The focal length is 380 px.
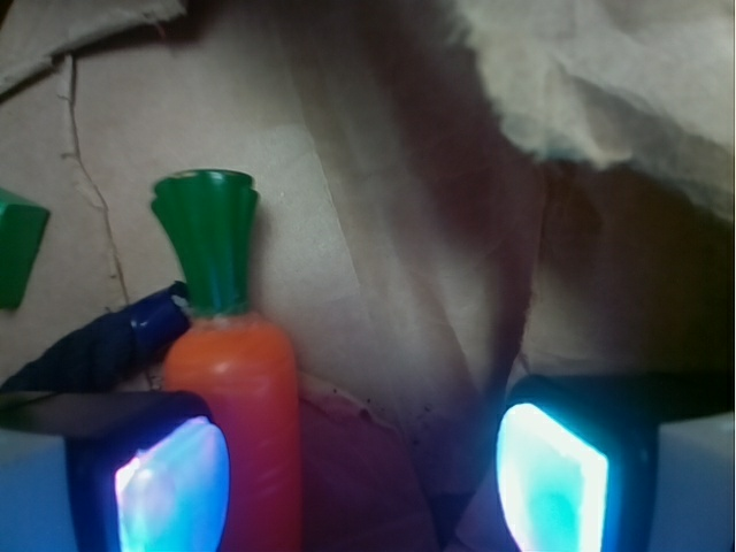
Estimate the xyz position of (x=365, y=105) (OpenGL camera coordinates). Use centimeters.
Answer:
(0.4, 4.9, -10.4)

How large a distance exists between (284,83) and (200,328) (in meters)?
0.070

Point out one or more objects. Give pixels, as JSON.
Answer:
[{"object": "dark blue rope", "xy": [104, 345]}]

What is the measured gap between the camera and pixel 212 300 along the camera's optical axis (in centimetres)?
8.6

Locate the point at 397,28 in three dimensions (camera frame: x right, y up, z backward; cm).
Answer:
(1.3, 6.9, -10.0)

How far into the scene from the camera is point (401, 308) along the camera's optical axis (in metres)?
0.107

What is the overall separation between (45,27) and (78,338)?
0.091 m

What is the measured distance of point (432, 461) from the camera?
104 millimetres

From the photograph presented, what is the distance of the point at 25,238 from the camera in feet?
0.324

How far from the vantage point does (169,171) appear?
0.341ft

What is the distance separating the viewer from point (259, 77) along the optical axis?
0.339ft

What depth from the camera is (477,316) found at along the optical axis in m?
0.104

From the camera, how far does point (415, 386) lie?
106mm

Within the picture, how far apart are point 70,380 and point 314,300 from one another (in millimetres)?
65
